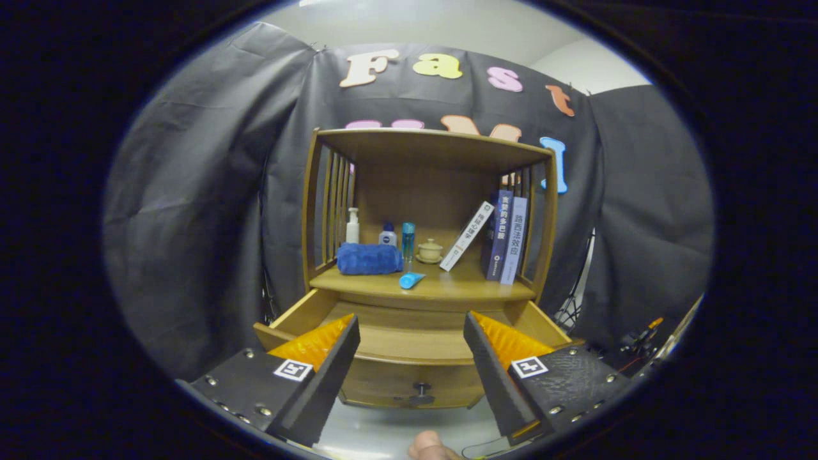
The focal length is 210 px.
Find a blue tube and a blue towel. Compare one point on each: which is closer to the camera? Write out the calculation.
Blue tube: at (410, 278), depth: about 44.6 cm
Blue towel: at (365, 259), depth: about 51.6 cm
Comparison: 44.6 < 51.6
Closer: blue tube
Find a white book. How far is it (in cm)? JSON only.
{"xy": [475, 224], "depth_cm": 57.2}
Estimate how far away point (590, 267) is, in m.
0.89
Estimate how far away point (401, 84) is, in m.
0.70
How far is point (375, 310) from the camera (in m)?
0.55
